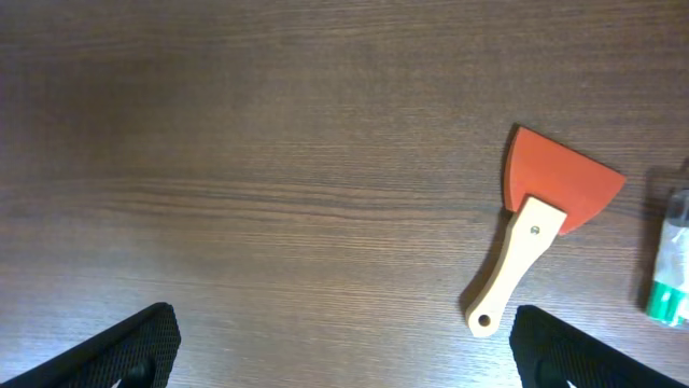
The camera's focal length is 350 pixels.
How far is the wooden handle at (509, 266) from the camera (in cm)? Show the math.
Real size ≈ 12.7 cm
Opposite edges: (471, 331), (547, 205)
Size in the image = √((547 − 471)² + (331 − 205)²) = 147 px
Depth = focal length × real size / size in the image = 350 × 12.7 / 147 = 30.2 cm
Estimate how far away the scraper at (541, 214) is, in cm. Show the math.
Real size ≈ 17.8 cm
Opposite edges: (484, 335), (573, 150)
Size in the image = √((573 − 484)² + (335 − 150)²) = 205 px
Depth = focal length × real size / size in the image = 350 × 17.8 / 205 = 30.4 cm
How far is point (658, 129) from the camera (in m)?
0.30
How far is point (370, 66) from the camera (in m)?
0.33
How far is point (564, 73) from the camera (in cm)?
31.0
